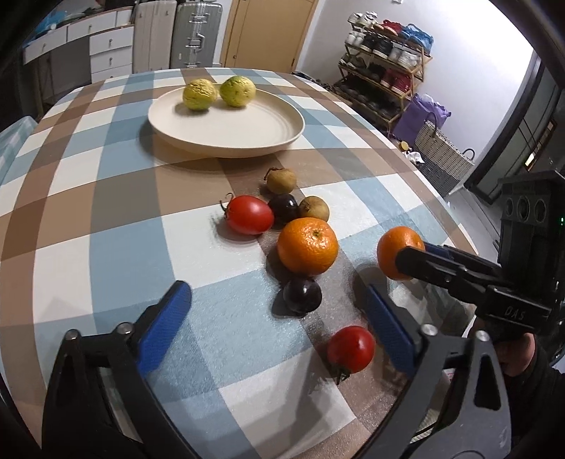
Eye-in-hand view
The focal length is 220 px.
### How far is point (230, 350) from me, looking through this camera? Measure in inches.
Somewhere near 4.4 inches.

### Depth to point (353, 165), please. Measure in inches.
10.9 inches from the camera.

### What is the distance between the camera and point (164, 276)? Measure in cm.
12.7 centimetres, roughly.

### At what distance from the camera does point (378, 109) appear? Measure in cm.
Point (378, 109) sits about 133.5 centimetres away.

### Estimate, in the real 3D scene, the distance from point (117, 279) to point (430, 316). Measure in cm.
Around 26.5 centimetres, point to point.

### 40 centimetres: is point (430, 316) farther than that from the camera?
No.

